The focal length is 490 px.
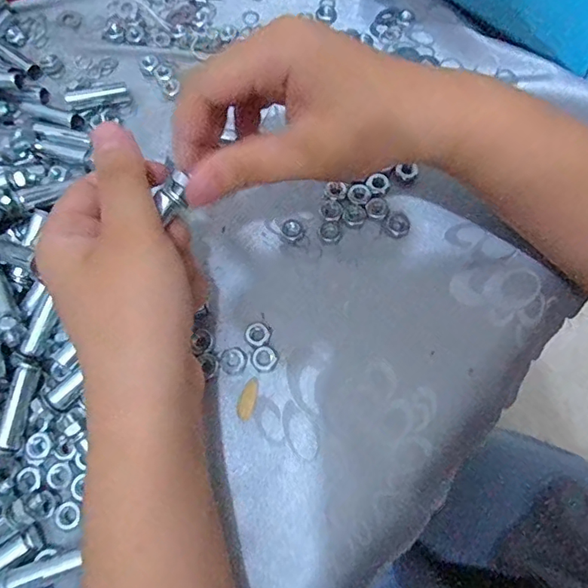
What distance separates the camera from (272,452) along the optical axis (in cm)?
24.5

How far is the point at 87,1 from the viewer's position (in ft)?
1.165

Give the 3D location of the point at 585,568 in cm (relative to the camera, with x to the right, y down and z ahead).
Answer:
(20.9, 19.6, 35.1)

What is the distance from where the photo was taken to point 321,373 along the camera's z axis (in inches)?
10.08

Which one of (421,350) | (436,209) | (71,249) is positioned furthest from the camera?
(436,209)

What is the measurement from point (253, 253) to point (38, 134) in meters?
0.162

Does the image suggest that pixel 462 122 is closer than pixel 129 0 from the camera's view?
Yes

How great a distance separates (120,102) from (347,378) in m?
0.233

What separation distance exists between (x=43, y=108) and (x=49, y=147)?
0.031m

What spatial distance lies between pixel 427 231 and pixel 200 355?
14.6cm

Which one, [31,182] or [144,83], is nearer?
[31,182]

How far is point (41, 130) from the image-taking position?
312mm

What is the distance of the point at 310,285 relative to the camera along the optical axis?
273 millimetres

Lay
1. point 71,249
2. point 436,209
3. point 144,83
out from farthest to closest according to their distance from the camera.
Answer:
point 144,83 → point 436,209 → point 71,249

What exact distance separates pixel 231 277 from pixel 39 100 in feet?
0.599

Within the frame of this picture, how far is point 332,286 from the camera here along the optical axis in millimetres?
272

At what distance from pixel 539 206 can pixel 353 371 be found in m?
0.120

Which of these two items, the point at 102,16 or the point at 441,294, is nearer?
the point at 441,294

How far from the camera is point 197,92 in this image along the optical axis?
0.193 m

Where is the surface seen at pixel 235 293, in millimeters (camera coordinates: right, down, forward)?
(-33, 0, 276)

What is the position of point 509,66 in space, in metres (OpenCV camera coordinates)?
(0.136, -0.143, 0.308)

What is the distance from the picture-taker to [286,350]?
26.3 centimetres

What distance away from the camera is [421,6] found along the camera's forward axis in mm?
335
